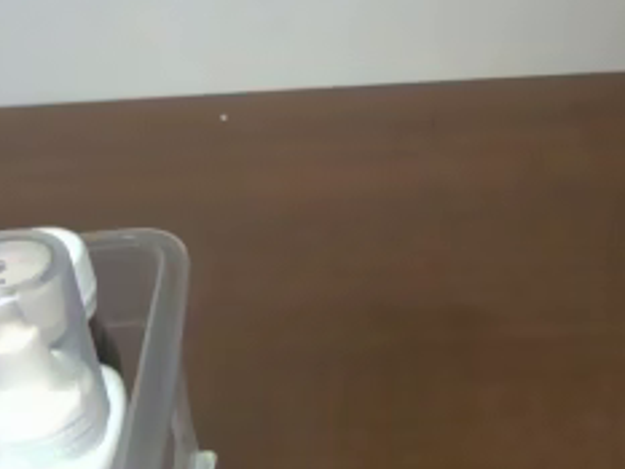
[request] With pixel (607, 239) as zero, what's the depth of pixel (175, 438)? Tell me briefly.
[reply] Roughly -6.2 in.
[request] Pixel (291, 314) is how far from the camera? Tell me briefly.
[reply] It's 16.1 in away.
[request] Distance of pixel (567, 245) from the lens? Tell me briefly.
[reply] 16.8 in, roughly.
